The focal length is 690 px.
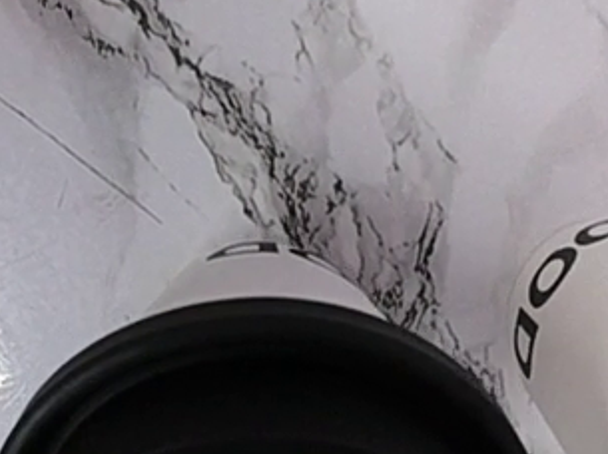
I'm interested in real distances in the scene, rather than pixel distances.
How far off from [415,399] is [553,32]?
0.470ft

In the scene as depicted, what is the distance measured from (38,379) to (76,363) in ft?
0.408

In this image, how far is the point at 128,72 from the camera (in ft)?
0.604

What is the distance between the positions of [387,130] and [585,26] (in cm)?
7.1

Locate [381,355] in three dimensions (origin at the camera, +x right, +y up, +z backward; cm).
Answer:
(1.0, -1.7, -8.9)

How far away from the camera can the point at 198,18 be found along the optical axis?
0.183 metres

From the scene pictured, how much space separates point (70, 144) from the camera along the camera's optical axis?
0.186 m

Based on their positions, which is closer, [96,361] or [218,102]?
[96,361]

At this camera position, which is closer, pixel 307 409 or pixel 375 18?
pixel 307 409

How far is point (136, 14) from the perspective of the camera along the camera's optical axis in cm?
18.1

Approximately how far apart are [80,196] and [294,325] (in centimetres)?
12.1

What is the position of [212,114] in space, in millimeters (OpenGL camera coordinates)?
(-25, 31, -188)

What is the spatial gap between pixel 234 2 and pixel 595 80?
4.35 inches

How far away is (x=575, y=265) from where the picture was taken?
173mm

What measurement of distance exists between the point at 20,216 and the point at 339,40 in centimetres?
10.5

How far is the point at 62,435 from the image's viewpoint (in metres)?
0.089

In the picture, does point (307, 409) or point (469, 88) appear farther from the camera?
point (469, 88)

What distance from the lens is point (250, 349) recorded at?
88 millimetres

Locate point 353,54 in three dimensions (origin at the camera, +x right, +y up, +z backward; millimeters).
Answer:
(14, 48, -189)

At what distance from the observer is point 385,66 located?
190mm

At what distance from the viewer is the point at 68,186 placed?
7.43 inches
